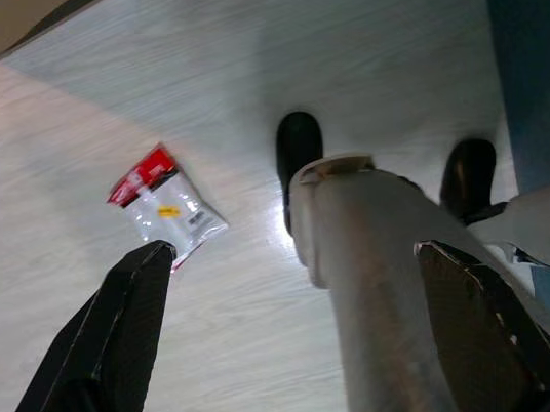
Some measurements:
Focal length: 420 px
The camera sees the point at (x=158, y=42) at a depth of 0.57 m.
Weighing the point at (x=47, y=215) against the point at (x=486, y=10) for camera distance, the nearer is the point at (x=486, y=10).
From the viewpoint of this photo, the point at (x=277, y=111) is 0.60 m away.
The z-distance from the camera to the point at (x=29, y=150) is 0.62 m.
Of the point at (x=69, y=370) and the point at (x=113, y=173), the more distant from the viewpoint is the point at (x=113, y=173).
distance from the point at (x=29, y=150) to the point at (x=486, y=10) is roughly 0.68 m
